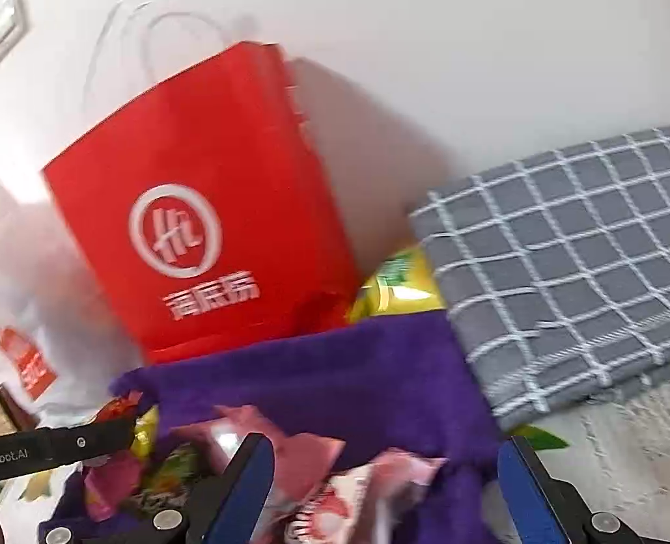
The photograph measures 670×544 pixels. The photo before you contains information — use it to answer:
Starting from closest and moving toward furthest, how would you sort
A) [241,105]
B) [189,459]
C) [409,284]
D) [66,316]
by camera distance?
[189,459]
[241,105]
[409,284]
[66,316]

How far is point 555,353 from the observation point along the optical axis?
214 millimetres

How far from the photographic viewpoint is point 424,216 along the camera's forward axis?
0.347 m

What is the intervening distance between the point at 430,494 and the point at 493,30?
1.271 ft

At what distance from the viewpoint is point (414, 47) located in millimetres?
330

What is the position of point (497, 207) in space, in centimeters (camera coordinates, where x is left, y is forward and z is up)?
(-13.7, 32.3, 5.9)

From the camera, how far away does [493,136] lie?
35.8cm

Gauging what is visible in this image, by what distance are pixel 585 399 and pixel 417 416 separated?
11.2cm

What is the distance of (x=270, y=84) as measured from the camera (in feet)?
0.914

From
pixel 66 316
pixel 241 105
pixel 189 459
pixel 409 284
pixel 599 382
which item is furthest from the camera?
pixel 66 316

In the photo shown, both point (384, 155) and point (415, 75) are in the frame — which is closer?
point (415, 75)

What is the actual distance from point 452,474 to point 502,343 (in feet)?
0.303

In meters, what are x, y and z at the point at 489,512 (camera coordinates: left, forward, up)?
(-0.080, 0.173, -0.126)

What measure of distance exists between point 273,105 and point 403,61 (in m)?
0.143

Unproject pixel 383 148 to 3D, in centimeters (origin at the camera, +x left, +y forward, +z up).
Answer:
(-4.5, 37.9, 12.2)

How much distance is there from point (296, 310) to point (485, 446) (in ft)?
0.650

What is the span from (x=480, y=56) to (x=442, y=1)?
0.066 metres

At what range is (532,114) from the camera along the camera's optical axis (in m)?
0.341

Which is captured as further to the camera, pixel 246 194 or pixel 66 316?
pixel 66 316

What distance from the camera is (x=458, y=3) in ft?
0.996

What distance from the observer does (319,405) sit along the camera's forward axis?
0.966 feet

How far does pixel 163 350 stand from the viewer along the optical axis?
0.380 metres

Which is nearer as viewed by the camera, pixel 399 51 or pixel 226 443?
pixel 226 443
